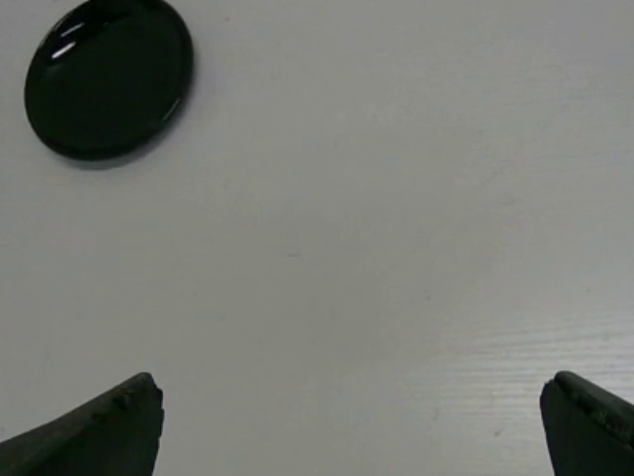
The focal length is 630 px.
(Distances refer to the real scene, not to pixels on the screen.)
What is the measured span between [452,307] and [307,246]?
0.357 ft

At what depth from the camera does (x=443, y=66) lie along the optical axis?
17.81 inches

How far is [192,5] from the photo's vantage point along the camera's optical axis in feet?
1.765

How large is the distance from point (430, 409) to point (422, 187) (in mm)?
148

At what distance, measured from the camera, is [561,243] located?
0.387 m

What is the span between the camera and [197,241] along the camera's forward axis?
46.2cm

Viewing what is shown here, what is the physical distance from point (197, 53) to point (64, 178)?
0.476ft

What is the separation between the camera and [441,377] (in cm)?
38.0

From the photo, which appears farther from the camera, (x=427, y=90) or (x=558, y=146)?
(x=427, y=90)

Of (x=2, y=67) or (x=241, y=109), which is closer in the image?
(x=241, y=109)

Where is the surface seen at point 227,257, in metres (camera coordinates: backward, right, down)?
(-0.451, -0.065, 0.016)

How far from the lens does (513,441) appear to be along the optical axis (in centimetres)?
35.6

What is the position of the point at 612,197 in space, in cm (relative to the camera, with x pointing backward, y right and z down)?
(-38.8, 18.5, -2.5)

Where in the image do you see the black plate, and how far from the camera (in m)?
[107, 75], 0.528 m

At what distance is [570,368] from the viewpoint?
0.360m

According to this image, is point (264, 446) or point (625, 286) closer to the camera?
point (625, 286)

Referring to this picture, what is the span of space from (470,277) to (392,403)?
0.094 meters

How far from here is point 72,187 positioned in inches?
20.15
